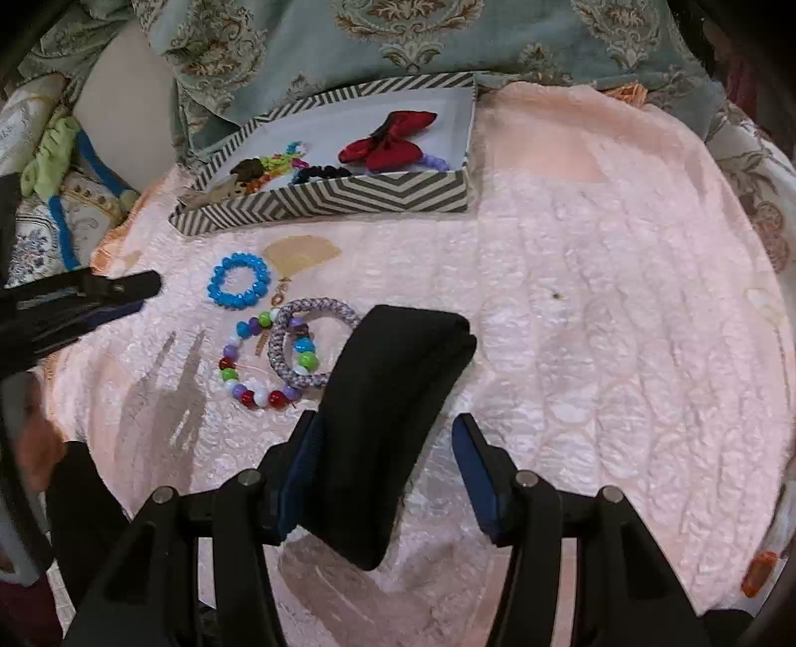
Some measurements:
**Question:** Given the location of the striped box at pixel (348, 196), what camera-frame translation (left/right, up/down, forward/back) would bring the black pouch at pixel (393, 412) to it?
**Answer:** 2.9 cm left; 13.0 cm up; 9.4 cm forward

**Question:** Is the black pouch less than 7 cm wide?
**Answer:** yes

